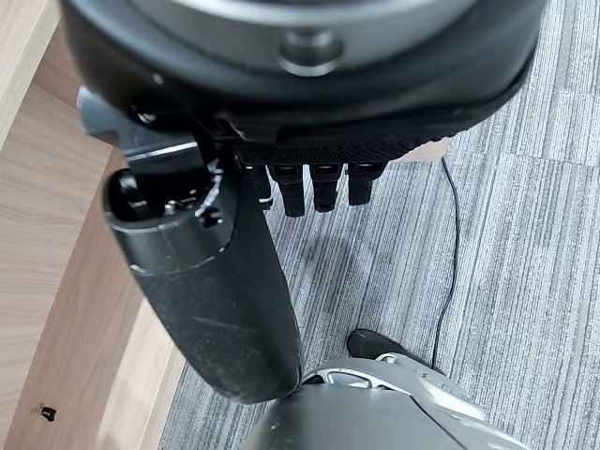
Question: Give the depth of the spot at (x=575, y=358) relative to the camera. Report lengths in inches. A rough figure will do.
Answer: 19 in

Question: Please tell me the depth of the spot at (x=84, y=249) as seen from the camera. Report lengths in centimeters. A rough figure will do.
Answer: 65 cm

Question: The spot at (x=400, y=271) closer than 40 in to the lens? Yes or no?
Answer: yes

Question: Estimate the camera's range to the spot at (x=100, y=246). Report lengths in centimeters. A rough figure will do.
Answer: 64 cm

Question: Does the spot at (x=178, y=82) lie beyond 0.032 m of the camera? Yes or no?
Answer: yes

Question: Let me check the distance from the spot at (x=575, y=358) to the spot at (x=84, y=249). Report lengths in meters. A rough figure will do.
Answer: 1.00 m

